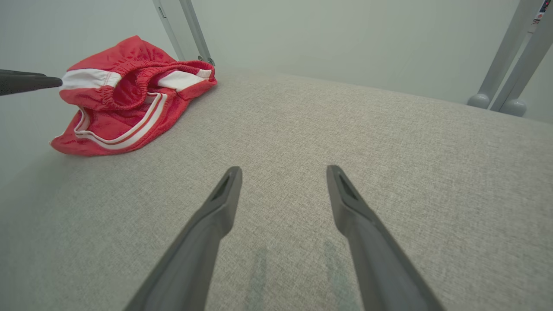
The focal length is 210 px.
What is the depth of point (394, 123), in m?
0.24
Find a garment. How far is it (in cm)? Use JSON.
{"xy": [125, 99], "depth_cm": 29.4}
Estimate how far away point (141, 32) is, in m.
0.72
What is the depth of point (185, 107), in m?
0.33
